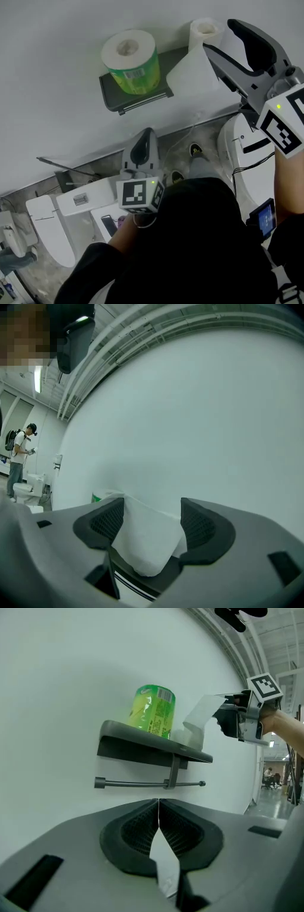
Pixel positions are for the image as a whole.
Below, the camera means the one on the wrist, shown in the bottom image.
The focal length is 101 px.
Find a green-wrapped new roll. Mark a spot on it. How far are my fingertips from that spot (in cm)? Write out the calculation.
Where the fingertips would meet: at (164, 795), depth ~ 11.0 cm
Green-wrapped new roll: at (154, 710), depth ~ 16.7 cm
Forward = object depth - fingertip depth = 16.7 - 11.0 = 5.7 cm
Right of the fingertips ~ -1.4 cm
Down from the fingertips ~ -12.0 cm
Distance = sqrt(forward**2 + right**2 + down**2) = sqrt(5.7**2 + (-1.4)**2 + (-12.0)**2) = 13.4 cm
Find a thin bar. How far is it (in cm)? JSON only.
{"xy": [151, 785], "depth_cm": 17.6}
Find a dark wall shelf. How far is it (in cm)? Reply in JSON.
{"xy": [144, 749], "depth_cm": 25.1}
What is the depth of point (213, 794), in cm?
46.8
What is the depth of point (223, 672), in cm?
64.0
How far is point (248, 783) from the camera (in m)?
1.11
